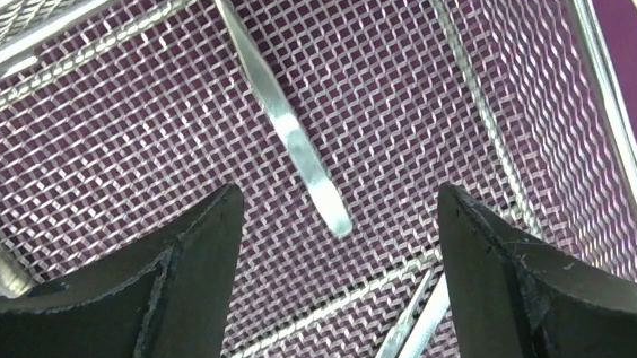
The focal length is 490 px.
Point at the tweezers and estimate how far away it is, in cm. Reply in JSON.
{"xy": [419, 332], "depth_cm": 23.5}
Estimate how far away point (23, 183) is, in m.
0.200
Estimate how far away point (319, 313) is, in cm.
23.0
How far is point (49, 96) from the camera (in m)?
0.193
